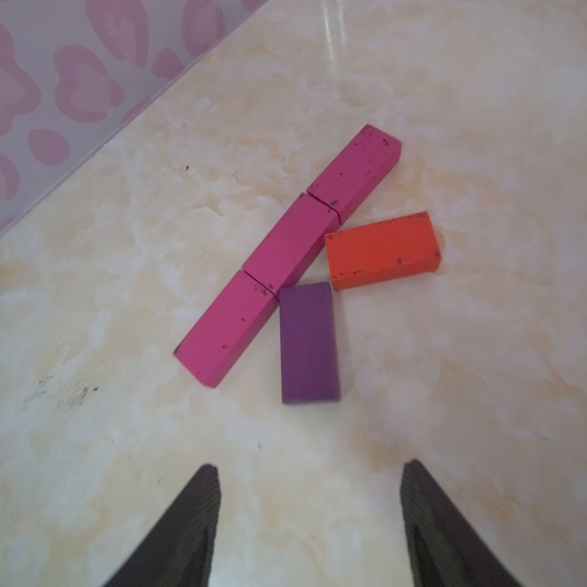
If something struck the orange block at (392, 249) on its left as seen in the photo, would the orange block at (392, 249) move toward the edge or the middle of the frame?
the edge

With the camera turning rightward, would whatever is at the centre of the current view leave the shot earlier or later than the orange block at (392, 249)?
earlier

